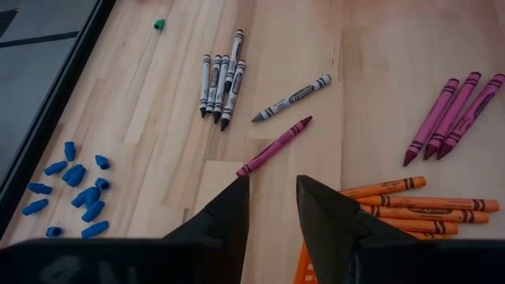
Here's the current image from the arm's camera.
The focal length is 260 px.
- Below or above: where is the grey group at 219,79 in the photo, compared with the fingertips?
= above
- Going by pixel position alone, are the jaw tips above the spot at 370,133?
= no
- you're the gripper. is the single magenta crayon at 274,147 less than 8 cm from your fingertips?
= no
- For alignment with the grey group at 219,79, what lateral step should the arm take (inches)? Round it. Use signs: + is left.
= 2
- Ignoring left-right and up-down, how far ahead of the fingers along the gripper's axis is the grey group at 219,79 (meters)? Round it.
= 0.21
